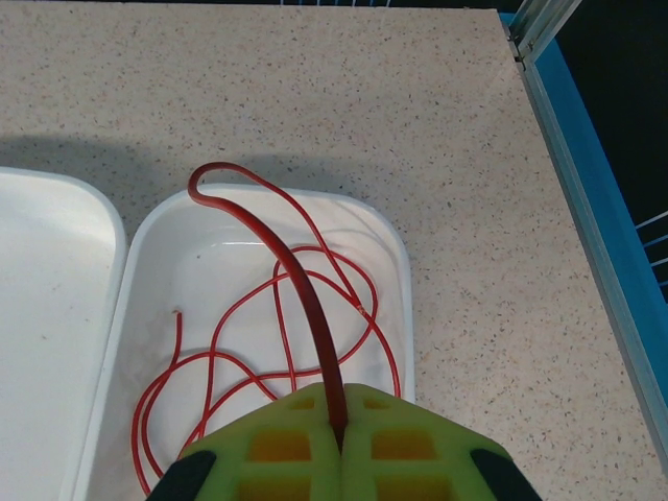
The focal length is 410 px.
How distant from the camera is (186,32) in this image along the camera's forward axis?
36.7cm

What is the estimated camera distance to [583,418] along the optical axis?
298mm

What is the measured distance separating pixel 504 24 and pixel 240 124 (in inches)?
12.63

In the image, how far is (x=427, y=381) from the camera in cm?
29.1

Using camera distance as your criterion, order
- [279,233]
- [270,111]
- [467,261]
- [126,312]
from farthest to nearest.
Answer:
[270,111]
[467,261]
[279,233]
[126,312]

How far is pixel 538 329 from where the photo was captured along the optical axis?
1.039 ft

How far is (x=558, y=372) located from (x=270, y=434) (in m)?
0.30

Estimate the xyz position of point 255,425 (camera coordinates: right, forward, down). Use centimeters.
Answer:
(-1.4, 7.2, 3.0)

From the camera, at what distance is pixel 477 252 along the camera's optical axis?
13.09 inches

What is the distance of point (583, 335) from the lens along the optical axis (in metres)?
0.32

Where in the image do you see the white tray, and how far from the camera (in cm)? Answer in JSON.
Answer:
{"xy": [402, 261], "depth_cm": 24.9}

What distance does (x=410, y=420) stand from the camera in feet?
0.24

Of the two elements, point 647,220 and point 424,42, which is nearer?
point 647,220

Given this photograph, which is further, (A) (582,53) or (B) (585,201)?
(A) (582,53)

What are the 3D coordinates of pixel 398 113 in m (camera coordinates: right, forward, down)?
(0.057, 0.369, -0.128)

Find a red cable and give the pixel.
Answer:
(303,282)

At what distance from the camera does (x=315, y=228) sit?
0.28 m

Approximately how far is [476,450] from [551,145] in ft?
1.33

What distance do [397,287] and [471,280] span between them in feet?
0.33
